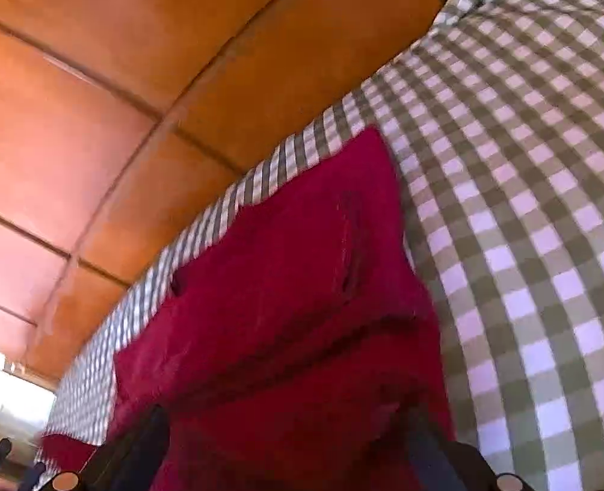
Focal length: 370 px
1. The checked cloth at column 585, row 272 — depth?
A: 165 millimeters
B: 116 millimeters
B
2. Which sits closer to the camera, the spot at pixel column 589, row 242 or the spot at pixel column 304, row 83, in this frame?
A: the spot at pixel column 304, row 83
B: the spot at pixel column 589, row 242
B
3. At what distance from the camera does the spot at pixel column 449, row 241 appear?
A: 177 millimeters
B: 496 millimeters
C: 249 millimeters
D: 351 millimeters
A
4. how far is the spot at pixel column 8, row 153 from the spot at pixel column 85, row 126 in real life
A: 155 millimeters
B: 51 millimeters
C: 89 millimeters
A
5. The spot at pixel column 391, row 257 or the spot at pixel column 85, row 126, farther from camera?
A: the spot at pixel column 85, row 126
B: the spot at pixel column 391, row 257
A
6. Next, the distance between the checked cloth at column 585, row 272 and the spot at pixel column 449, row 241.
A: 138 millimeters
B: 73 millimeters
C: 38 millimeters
B
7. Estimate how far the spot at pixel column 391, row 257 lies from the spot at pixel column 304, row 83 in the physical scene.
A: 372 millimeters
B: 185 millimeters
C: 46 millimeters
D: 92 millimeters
A
